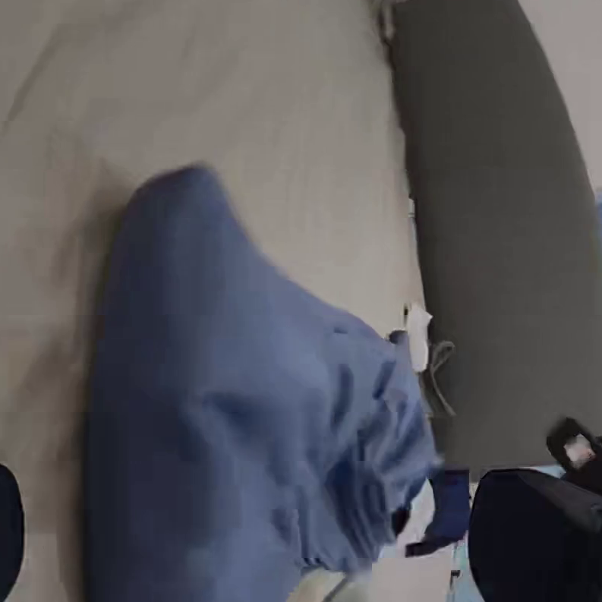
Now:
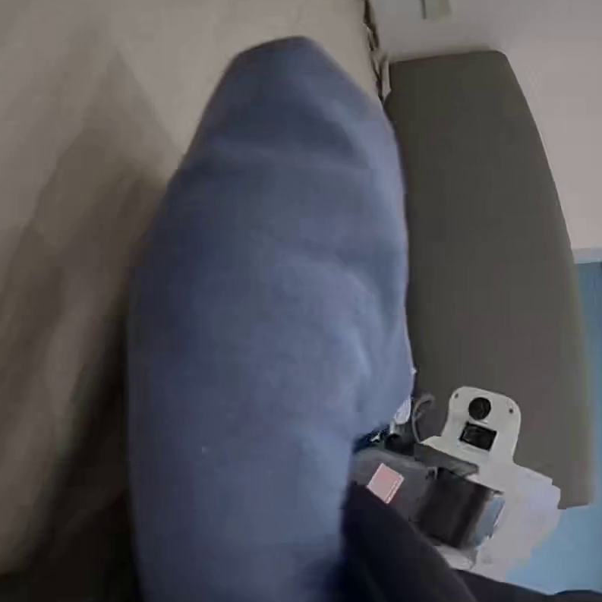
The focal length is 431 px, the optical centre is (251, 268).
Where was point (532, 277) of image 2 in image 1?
[551, 218]
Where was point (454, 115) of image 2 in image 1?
[461, 55]
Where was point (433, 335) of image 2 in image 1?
[449, 282]
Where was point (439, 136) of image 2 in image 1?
[447, 76]
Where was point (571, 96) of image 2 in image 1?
[583, 32]
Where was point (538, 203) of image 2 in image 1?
[554, 141]
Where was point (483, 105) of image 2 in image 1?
[491, 43]
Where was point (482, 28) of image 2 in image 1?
out of view
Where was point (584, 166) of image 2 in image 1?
[600, 104]
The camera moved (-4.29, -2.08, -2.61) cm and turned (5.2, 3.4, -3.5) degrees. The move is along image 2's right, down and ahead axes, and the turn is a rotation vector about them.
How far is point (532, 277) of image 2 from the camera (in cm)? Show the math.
Match in image 1: (551, 218)
Lens distortion: too large to triangulate
Estimated depth ≈ 97.1 cm
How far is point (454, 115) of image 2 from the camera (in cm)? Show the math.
Match in image 1: (461, 55)
Lens distortion: too large to triangulate
Estimated depth ≈ 127.2 cm
